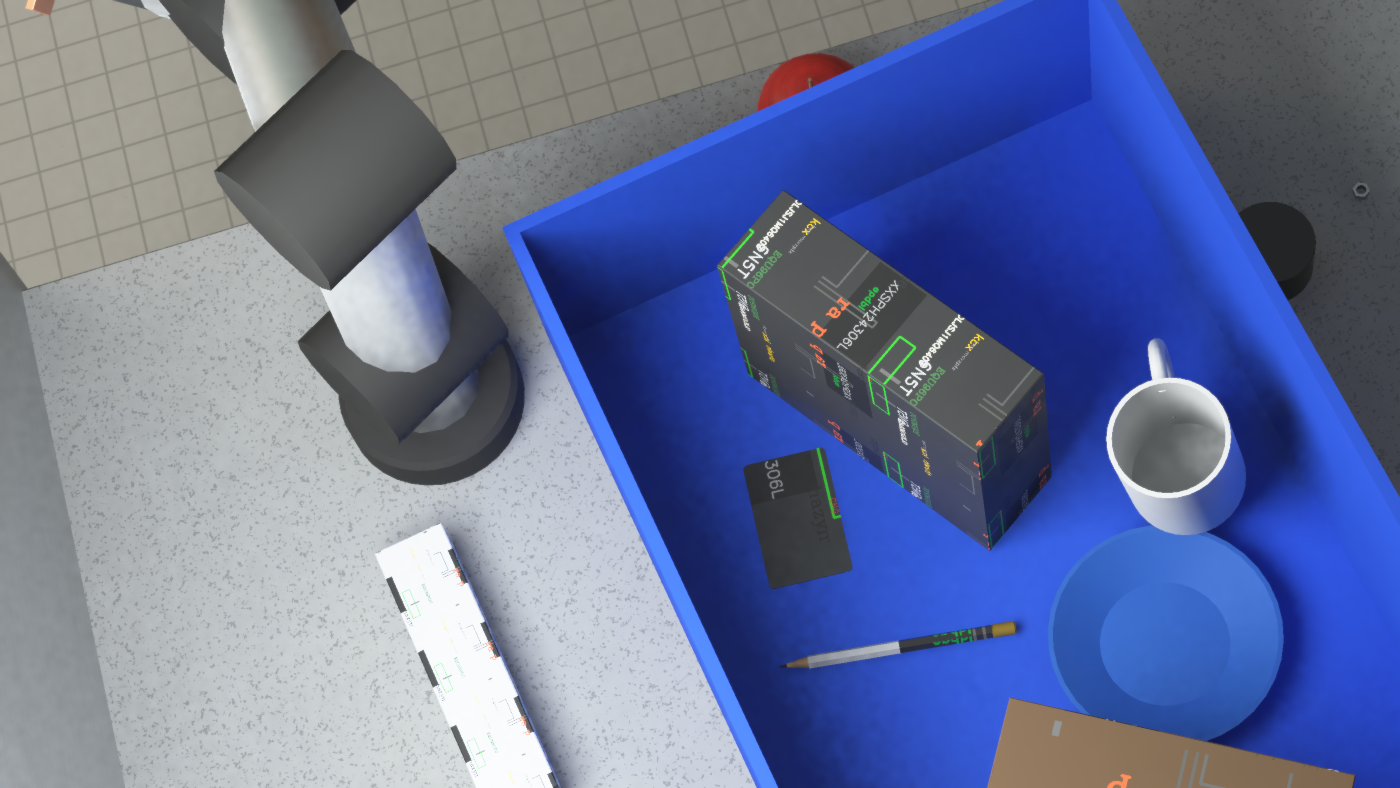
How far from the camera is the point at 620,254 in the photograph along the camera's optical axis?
2.152 metres

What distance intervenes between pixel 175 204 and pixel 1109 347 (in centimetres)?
126.0

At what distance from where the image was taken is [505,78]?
3.182 m

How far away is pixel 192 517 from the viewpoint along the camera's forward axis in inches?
87.05

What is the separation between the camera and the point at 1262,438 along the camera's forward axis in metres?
2.139

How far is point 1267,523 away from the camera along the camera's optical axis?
6.946 feet

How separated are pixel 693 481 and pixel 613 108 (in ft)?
3.397

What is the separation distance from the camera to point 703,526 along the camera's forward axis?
7.094 feet

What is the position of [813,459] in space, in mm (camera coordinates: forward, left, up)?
(2169, -73, -42)

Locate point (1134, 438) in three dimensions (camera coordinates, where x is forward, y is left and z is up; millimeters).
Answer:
(2086, -267, -27)

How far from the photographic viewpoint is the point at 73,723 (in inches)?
80.89

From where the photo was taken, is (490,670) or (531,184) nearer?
(490,670)

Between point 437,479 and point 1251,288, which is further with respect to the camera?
point 437,479

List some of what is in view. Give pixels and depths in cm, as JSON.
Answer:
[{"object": "box", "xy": [888, 369], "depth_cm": 199.9}, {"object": "mug", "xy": [1176, 451], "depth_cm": 210.7}]

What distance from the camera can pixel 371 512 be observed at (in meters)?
2.197

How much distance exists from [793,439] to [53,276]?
119.4 cm

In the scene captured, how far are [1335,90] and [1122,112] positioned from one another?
0.160 metres
